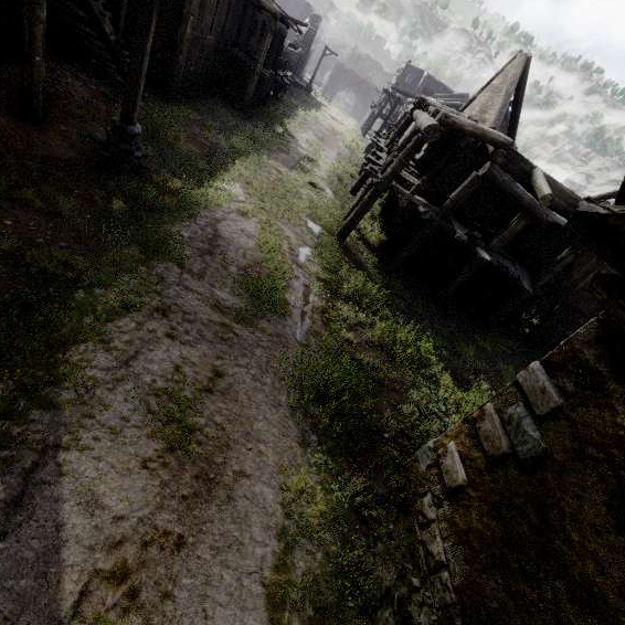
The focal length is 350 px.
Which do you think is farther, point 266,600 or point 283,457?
point 283,457

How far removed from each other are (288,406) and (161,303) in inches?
113

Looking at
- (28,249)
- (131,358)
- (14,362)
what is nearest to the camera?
(14,362)

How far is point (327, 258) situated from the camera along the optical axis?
1141cm

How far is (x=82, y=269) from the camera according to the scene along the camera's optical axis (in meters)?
6.18

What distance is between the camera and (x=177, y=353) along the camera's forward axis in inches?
222

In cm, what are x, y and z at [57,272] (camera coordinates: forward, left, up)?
(576, 404, 64)

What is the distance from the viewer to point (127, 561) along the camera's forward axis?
341cm

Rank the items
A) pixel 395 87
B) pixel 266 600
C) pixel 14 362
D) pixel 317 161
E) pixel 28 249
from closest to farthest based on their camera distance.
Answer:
pixel 266 600 → pixel 14 362 → pixel 28 249 → pixel 317 161 → pixel 395 87

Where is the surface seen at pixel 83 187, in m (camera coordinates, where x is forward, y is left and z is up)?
(8.04, 5.07, 2.78)

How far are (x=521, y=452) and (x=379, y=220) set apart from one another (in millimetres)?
15380

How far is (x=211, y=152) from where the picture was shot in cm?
1368

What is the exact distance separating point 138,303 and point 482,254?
1102cm

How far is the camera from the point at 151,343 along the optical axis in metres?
5.54

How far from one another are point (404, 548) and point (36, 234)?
7.91 m

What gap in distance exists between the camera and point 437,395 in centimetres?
897

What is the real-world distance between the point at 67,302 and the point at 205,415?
9.15ft

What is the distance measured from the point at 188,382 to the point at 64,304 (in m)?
2.13

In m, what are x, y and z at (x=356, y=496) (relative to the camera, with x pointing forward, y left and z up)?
(5.37, -0.68, -2.82)

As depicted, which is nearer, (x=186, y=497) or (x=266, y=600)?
(x=266, y=600)

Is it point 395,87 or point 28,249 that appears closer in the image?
point 28,249

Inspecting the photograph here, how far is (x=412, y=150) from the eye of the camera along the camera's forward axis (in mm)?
11808

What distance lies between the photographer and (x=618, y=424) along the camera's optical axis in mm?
3483
